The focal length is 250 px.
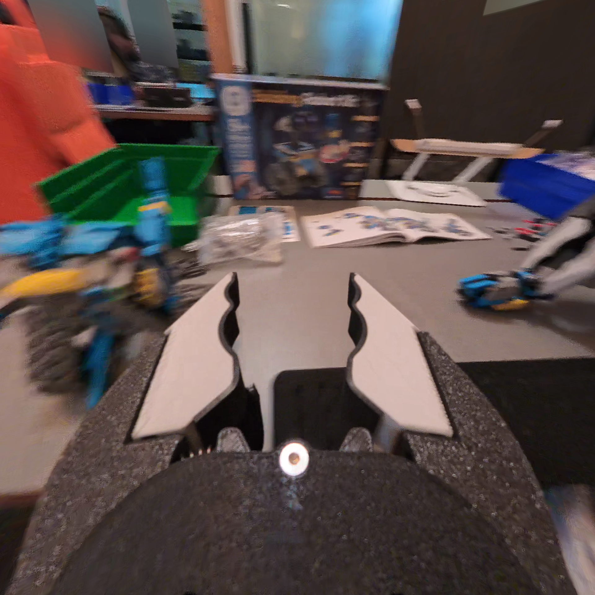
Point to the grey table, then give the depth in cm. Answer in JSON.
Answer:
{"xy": [293, 322], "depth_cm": 31.1}

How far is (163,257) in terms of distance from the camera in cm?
22.0

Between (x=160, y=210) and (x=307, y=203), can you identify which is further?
(x=307, y=203)

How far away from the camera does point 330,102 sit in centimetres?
48.4

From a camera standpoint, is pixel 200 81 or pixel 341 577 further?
pixel 200 81

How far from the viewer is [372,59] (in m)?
3.12

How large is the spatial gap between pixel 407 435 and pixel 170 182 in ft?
2.30

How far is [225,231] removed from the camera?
38.6 centimetres

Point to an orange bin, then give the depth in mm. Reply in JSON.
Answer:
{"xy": [38, 122], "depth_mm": 359}

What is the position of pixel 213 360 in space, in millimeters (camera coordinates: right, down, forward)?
(-26, 20, 79)

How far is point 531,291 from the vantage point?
0.32 meters

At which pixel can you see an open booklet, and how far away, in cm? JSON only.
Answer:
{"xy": [386, 225], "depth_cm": 47.9}

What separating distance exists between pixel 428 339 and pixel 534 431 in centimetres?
20.6

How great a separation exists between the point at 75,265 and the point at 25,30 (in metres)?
0.48

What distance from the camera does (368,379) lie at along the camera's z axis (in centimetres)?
7.3

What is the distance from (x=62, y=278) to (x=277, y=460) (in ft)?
0.38

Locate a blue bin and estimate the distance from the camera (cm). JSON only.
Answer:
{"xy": [547, 190], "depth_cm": 59.2}

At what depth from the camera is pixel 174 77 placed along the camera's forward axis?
2.01 meters

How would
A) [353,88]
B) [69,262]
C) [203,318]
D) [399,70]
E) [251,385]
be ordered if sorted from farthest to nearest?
[399,70] > [353,88] > [251,385] > [69,262] > [203,318]

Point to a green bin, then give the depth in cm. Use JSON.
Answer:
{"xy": [122, 190], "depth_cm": 53.1}

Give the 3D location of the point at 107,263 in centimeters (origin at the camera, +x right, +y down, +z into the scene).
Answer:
(-11.0, -2.0, 14.5)

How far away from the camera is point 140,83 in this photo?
1709 mm

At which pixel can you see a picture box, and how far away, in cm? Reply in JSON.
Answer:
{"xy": [306, 145], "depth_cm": 53.4}
